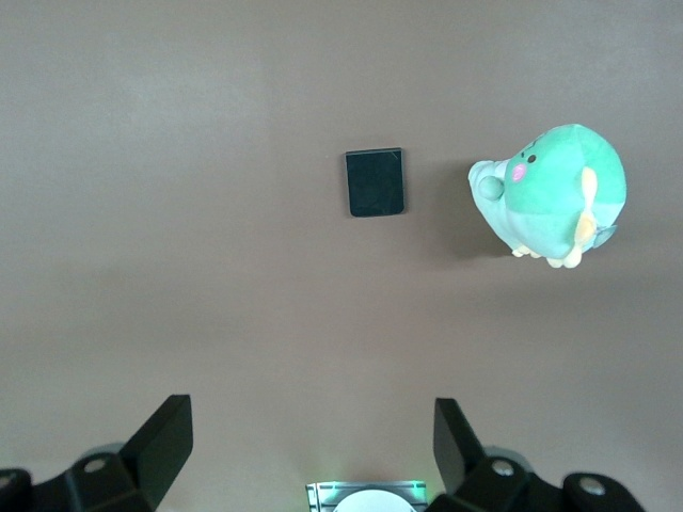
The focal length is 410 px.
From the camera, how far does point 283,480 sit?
0.686m

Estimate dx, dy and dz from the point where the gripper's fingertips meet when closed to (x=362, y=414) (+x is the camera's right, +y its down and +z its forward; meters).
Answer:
(0.039, 0.184, 0.478)

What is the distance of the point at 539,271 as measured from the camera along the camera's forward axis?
0.564 m

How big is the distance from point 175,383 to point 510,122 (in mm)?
617

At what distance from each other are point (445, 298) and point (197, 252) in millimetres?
358

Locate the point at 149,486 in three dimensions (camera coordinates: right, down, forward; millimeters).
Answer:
(-56, 67, 119)

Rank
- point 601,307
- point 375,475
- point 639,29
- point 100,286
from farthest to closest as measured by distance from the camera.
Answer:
1. point 375,475
2. point 100,286
3. point 601,307
4. point 639,29

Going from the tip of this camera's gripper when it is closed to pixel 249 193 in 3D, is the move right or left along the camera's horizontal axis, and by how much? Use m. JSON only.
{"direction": "left", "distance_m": 0.118}

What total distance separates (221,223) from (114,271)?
0.183 metres

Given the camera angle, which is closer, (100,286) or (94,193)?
(94,193)

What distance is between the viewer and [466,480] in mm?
103

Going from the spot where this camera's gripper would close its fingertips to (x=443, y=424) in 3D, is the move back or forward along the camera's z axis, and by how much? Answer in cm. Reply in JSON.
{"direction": "back", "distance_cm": 3.0}

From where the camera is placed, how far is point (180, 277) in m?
0.601

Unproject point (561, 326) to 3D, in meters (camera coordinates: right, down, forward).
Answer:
(0.309, 0.098, 0.582)

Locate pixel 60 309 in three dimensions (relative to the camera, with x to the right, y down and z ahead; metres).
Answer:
(-0.435, 0.080, 0.628)

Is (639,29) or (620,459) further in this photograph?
(620,459)

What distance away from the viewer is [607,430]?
0.620 meters

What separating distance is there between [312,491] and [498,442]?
31.5 cm

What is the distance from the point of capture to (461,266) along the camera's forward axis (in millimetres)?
569

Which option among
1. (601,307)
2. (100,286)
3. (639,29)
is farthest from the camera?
(100,286)

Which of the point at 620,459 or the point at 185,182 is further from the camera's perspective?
the point at 620,459

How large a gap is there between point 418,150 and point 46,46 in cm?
49.9

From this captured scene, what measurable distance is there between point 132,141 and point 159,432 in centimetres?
53.0

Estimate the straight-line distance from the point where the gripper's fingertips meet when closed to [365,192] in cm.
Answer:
41.4

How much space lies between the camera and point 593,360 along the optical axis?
0.592 meters

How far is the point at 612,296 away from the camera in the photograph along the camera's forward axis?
56.5cm

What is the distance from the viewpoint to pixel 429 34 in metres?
0.495
